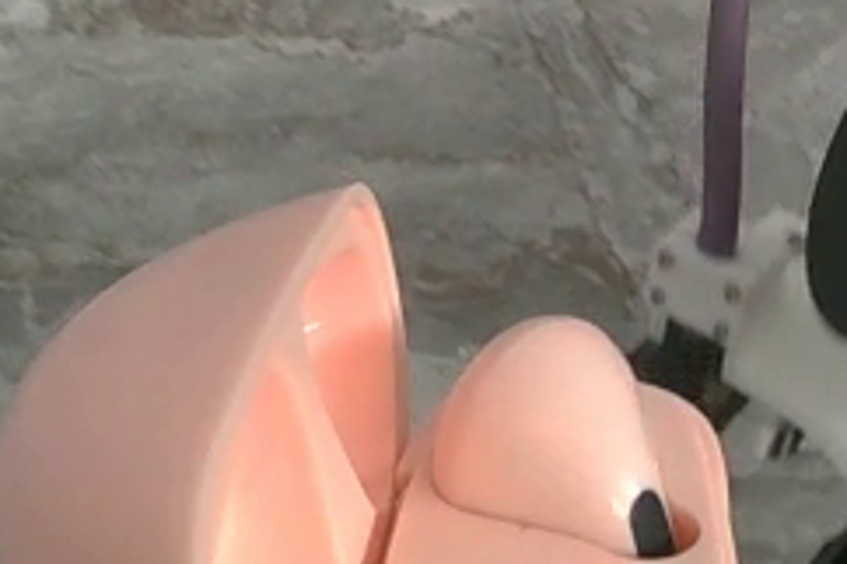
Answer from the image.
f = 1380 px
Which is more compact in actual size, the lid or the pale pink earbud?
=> pale pink earbud
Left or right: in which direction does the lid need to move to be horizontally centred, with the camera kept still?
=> right
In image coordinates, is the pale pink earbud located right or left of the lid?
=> right
